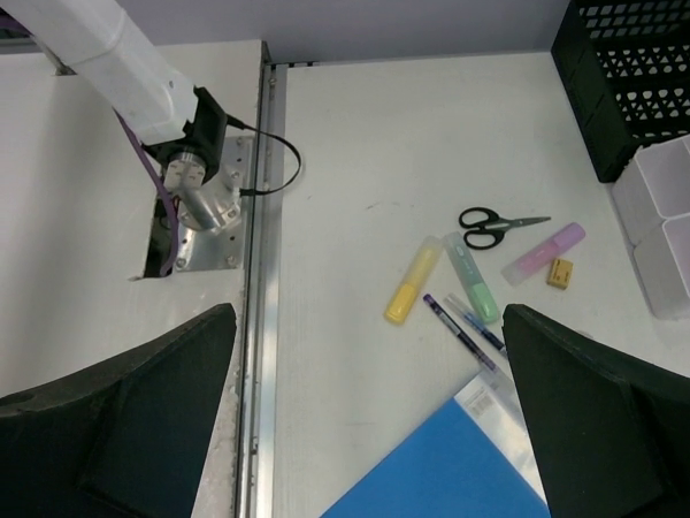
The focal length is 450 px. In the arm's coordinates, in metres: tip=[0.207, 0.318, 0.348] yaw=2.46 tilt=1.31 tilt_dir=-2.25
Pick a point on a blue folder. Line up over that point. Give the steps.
Blue folder: at (449, 472)
Where the gripper would land: (376, 425)
Offset right in the picture ~ 0.071 m
Offset up in the picture ~ -0.046 m
Picture right, in the arm's axes = (cos(yaw), sin(yaw)) = (cos(2.46), sin(2.46)) = (-0.777, 0.630)
Picture up, in the arm's axes = (-sin(yaw), cos(yaw)) = (-0.630, -0.777)
Move = offset right * picture right + offset up * picture up = 0.071 * (-0.777, 0.630) + (-0.046) * (-0.630, -0.777) = (-0.026, 0.080) m
Target = tip + move = (0.207, 0.318) + (-0.026, 0.080) = (0.181, 0.398) m
Distance to move = sqrt((-0.026)**2 + 0.080**2) = 0.084 m
Lined up to begin with (within 0.02 m)? 0.084 >= 0.02, so no
